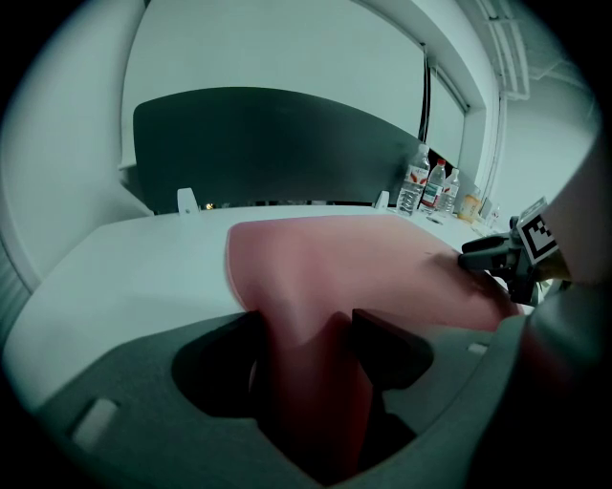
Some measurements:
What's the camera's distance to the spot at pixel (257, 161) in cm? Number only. 26.9
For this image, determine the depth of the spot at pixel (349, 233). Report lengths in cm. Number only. 18.7
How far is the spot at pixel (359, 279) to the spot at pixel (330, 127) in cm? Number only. 32.2
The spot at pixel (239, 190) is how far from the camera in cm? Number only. 29.2
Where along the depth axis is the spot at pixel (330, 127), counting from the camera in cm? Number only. 26.7
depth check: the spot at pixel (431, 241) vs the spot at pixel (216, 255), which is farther spot at pixel (431, 241)
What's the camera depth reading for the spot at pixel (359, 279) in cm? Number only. 13.2
